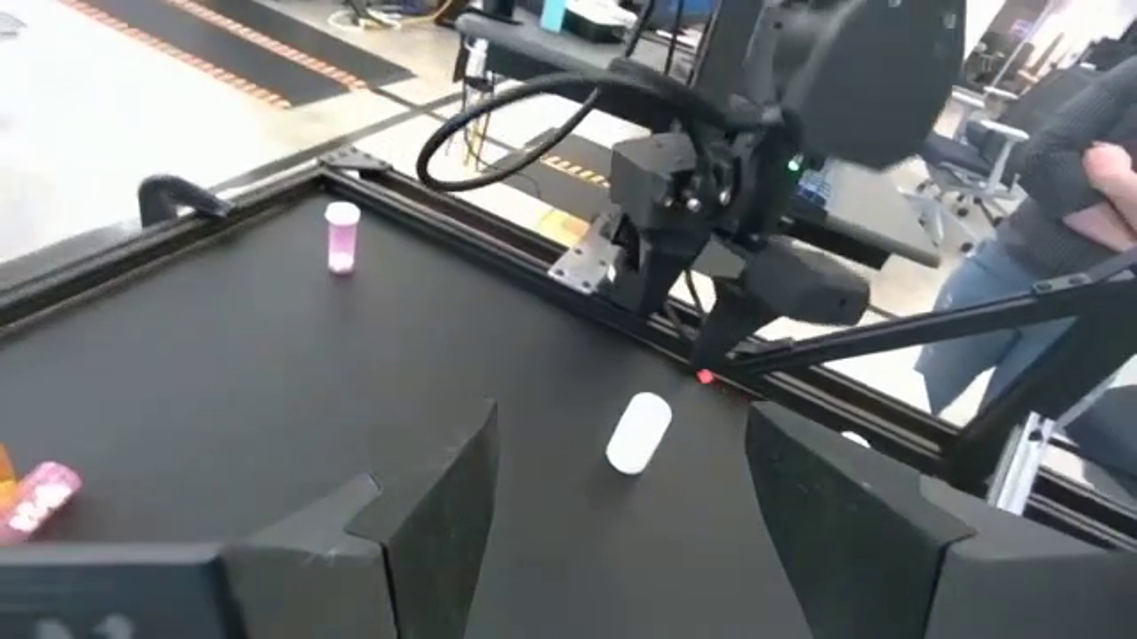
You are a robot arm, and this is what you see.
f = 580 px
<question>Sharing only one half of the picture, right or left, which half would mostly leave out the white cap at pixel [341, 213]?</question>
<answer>right</answer>
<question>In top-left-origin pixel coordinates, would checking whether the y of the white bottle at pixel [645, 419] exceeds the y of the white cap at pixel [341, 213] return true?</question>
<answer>yes</answer>
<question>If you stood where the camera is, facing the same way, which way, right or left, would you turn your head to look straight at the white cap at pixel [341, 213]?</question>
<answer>left</answer>
